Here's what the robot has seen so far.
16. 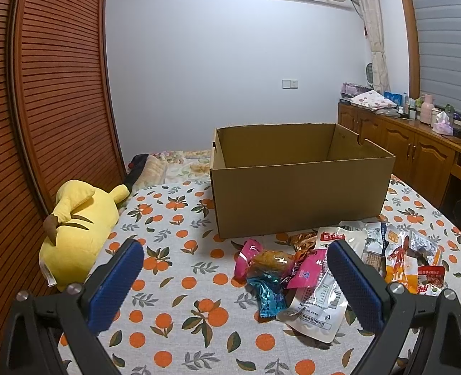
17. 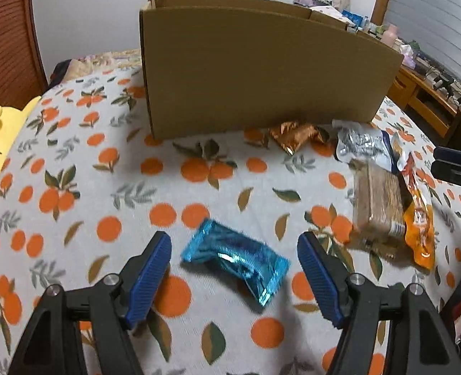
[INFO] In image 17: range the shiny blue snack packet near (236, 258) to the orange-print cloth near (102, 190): 12.1 centimeters.
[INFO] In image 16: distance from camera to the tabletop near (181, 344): 19.1 centimeters.
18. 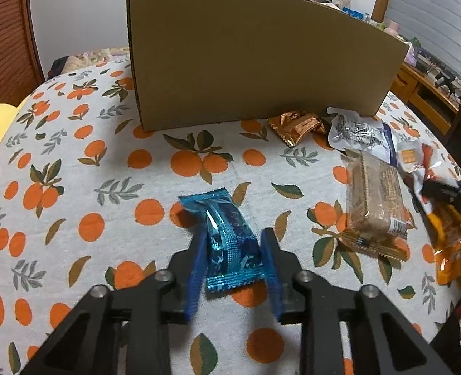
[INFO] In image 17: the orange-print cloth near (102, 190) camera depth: 16.0 centimeters.
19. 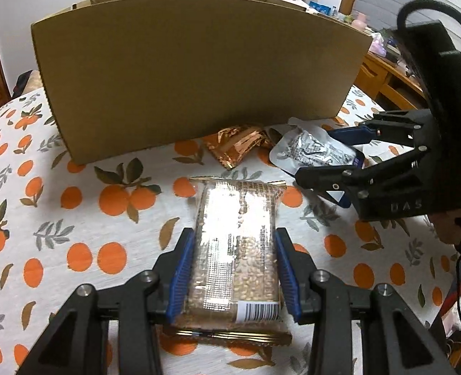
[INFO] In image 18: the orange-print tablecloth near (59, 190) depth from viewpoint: 13.5 centimeters.
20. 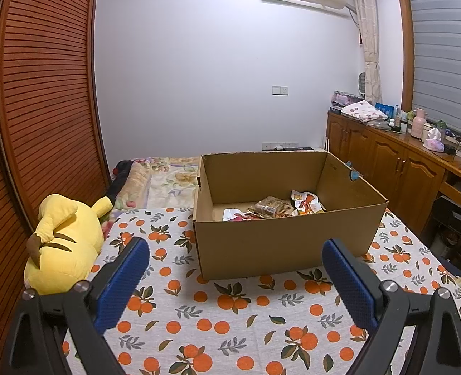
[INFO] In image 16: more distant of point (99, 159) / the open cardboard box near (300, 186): Point (99, 159).
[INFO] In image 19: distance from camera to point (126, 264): 11.8 centimeters.
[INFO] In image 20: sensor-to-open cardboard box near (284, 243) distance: 29.8 centimeters.
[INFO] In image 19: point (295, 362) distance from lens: 9.3 centimeters.
